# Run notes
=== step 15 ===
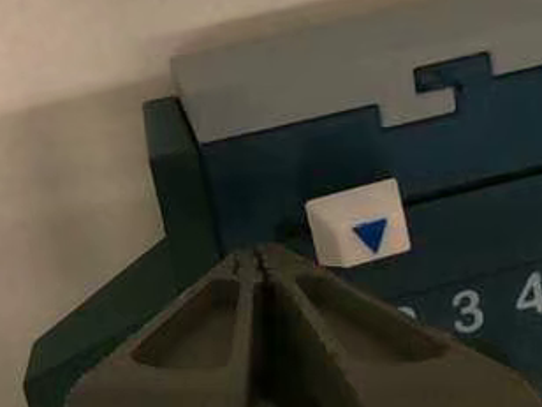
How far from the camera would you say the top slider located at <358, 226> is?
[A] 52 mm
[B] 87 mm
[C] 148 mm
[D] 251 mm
C
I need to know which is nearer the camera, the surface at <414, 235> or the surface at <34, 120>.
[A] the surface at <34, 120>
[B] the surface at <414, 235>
B
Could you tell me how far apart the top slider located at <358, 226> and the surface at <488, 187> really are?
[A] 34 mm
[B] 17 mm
A
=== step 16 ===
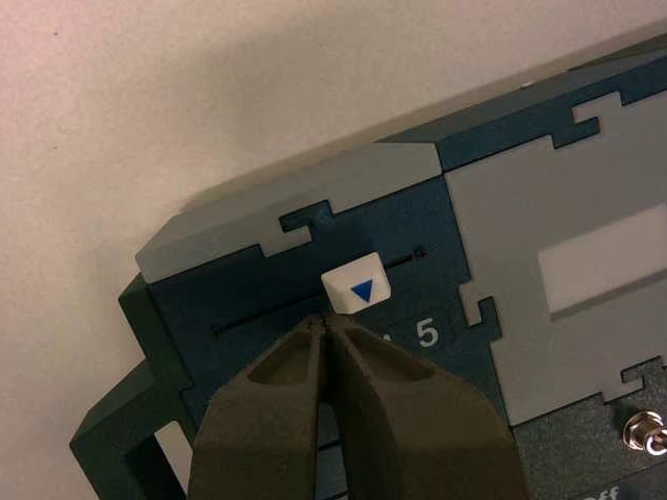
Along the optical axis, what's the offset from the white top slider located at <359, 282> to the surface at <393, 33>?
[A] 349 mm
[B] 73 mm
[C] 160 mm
B
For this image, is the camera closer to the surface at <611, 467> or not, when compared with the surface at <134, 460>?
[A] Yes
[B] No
B
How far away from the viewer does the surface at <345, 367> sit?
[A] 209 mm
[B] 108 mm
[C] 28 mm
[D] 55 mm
B
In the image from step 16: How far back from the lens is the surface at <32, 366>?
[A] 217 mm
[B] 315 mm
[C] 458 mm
A
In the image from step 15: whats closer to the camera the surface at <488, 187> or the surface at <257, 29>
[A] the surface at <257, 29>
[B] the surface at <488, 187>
B
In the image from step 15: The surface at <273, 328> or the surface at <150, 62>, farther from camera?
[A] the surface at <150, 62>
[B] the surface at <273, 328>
A
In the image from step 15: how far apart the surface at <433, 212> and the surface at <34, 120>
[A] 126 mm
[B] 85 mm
A
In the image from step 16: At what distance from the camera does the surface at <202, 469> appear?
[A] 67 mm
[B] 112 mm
A
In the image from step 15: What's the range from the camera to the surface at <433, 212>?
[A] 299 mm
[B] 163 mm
B
